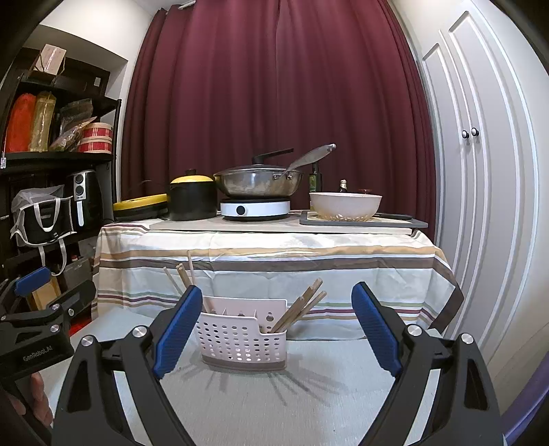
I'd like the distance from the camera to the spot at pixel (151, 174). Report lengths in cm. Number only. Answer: 106.5
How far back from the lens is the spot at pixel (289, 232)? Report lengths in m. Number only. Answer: 0.595
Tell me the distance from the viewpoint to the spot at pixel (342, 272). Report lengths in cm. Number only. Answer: 50.7
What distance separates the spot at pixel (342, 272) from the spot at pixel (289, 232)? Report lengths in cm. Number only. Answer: 18.7
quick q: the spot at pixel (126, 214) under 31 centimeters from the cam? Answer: No.
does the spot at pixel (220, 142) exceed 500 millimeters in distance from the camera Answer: Yes.
